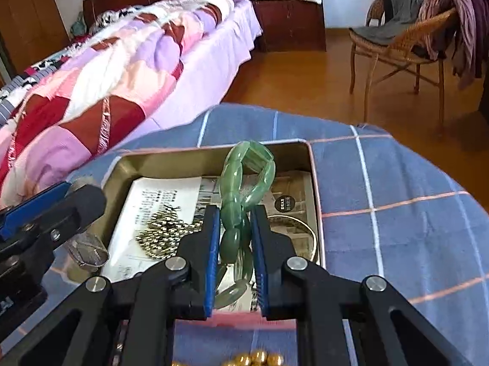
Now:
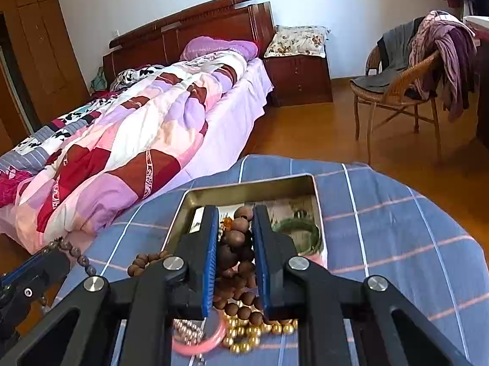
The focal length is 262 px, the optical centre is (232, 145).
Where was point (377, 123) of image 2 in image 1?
[376, 78]
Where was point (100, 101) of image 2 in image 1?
[76, 46]
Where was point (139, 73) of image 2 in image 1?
[119, 14]
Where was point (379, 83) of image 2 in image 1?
[382, 35]
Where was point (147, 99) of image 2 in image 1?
[117, 39]
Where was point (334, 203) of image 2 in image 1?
[340, 189]
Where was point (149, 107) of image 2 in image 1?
[117, 48]
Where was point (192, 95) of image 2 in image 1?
[166, 34]
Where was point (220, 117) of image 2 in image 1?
[198, 58]
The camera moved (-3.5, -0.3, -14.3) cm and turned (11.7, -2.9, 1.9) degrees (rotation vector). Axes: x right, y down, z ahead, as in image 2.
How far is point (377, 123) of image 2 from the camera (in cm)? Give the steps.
Same point in image 1: (376, 78)
Lens distortion: too large to triangulate
Estimated depth ≈ 156.7 cm
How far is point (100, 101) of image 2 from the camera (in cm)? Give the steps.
Same point in image 1: (76, 46)
Lens distortion: too large to triangulate
Estimated depth ≈ 206.9 cm
